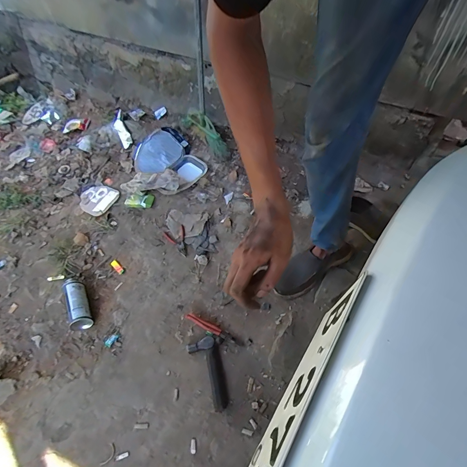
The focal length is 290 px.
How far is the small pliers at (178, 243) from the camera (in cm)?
109.7
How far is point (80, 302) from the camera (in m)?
0.919
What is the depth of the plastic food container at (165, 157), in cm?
127.8
